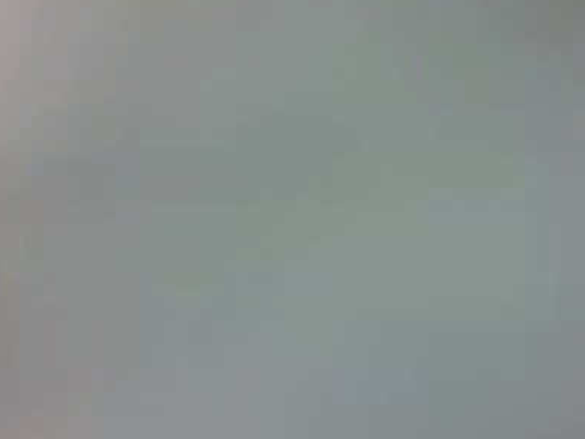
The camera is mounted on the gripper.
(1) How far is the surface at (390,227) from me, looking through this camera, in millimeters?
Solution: Looks like 232 millimeters.
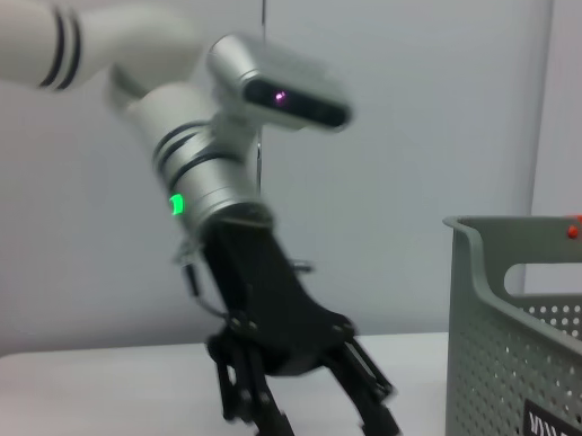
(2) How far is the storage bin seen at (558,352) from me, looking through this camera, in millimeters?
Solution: Looks like 347 millimeters.
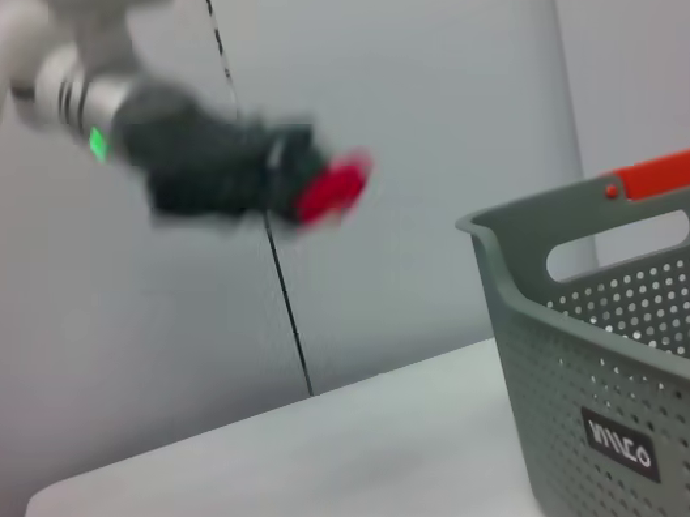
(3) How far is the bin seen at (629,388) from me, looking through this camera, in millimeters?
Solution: Looks like 334 millimeters.
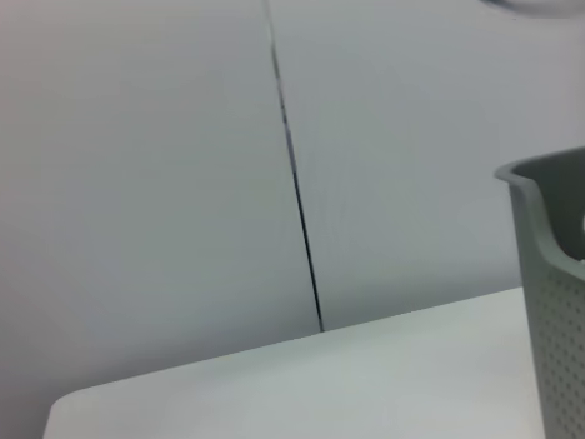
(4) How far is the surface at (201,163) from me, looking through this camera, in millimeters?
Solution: Looks like 777 millimeters.
